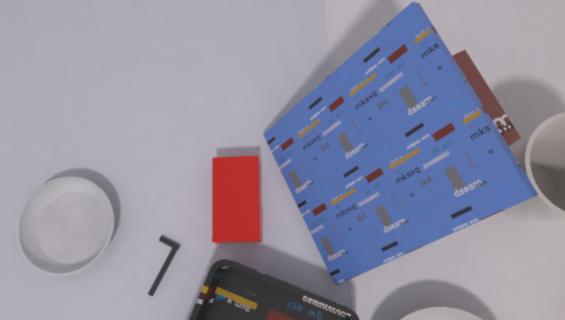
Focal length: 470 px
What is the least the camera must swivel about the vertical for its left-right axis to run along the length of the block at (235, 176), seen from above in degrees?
88
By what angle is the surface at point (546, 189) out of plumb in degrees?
90
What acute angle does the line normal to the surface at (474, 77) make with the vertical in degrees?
0
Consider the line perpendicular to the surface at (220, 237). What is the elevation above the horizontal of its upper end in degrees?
90
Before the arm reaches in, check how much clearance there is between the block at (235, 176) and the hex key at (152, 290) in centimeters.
2.9
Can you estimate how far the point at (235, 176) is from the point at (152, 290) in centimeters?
11.0
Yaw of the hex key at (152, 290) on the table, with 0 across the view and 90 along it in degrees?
64
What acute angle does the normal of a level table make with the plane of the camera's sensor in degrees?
75
